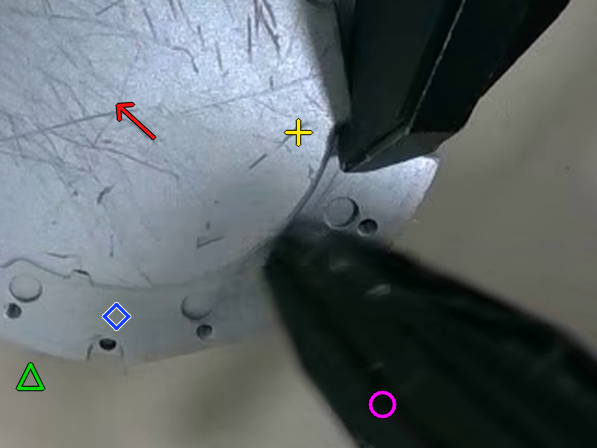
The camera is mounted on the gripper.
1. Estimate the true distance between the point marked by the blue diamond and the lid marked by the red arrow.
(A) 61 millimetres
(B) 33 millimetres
(B)
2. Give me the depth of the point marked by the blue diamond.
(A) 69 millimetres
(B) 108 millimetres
(B)
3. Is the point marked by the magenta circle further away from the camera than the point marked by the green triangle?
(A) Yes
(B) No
(B)
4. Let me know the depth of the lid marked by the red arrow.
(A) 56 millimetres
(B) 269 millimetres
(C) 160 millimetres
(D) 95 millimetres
(D)
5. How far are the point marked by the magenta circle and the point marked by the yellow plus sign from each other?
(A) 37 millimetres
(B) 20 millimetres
(A)
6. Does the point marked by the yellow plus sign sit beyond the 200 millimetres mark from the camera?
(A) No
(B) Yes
(A)
